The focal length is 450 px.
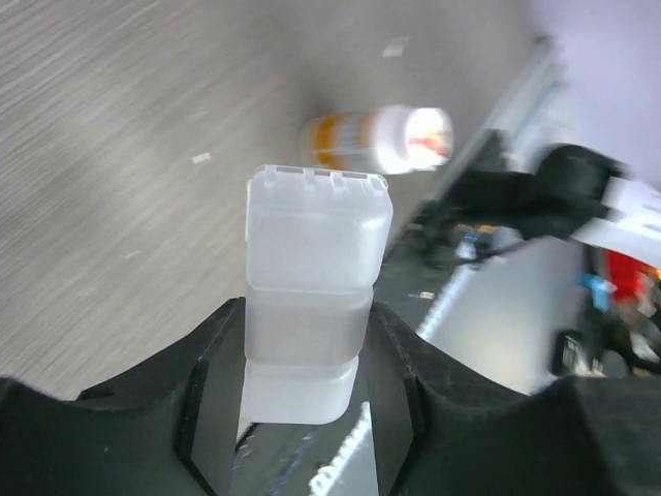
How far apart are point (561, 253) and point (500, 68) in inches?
14.21

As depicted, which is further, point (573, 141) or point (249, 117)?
point (573, 141)

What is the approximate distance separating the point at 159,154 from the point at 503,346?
565 millimetres

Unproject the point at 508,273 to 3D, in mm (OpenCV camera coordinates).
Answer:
(253, 36, 647)

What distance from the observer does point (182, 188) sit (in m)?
0.300

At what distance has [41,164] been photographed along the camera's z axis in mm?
241

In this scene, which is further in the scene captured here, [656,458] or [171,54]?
[171,54]

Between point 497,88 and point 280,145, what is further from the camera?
point 497,88

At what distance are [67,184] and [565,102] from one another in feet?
2.356

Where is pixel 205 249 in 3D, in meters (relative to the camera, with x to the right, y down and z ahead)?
(-0.091, 0.001, 0.317)

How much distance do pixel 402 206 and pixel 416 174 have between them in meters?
0.040

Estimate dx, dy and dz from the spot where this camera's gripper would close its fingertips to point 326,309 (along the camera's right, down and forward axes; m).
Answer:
(0.009, -0.001, -0.021)

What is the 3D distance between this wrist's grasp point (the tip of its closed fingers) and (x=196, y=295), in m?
0.189

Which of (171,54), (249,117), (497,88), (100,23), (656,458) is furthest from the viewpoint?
(497,88)

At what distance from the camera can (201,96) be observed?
0.989 ft

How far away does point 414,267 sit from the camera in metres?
0.489

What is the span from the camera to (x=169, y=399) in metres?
0.062

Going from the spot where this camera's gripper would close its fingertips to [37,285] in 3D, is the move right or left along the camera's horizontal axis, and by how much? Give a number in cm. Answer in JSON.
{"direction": "left", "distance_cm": 15.8}

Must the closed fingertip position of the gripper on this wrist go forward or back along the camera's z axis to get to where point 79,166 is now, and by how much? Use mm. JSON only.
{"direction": "forward", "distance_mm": 105}

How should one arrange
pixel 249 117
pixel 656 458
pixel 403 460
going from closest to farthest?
pixel 656 458 → pixel 403 460 → pixel 249 117

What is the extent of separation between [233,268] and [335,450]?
0.222 meters

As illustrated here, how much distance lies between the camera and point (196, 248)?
31.2 centimetres

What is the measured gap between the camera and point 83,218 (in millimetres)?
259

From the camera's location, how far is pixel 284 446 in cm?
39.1

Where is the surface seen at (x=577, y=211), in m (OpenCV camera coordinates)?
(0.228, -0.034, 0.421)

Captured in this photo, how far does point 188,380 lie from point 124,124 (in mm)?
239

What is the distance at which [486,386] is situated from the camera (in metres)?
0.075
